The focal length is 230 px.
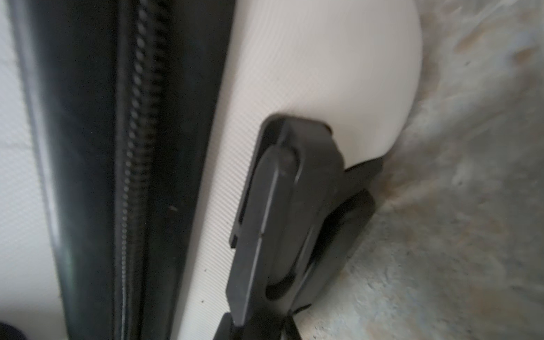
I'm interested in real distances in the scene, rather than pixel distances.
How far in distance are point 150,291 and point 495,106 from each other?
125mm

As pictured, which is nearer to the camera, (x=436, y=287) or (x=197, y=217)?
(x=197, y=217)

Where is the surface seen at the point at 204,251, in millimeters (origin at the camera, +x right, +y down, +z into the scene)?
(-23, 26, 75)

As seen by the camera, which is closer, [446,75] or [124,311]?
[124,311]

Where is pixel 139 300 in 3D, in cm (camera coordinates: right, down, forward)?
(-4.4, 4.0, 7.1)

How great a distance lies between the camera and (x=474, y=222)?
0.09m

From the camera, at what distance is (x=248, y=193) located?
0.222 feet

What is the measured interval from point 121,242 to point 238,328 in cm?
4.1

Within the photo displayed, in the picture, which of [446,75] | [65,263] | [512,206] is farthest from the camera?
[446,75]

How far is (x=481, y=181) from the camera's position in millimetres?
85

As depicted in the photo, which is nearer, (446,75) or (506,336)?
(506,336)

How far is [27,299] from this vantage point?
0.187 ft

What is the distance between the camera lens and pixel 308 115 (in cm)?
6.9

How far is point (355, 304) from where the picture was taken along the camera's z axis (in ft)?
0.39

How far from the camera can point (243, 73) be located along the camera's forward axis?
58 mm

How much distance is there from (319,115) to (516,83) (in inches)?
2.44

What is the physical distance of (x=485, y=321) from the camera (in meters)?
0.08

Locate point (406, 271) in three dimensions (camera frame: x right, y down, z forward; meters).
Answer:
(0.056, 0.040, 0.101)

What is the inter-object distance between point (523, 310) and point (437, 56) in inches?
3.32

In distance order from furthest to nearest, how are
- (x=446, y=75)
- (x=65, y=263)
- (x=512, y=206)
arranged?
(x=446, y=75) → (x=512, y=206) → (x=65, y=263)

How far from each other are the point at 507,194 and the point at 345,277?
7.5cm

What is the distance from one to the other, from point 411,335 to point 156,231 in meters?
0.11

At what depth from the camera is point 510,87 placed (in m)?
0.08
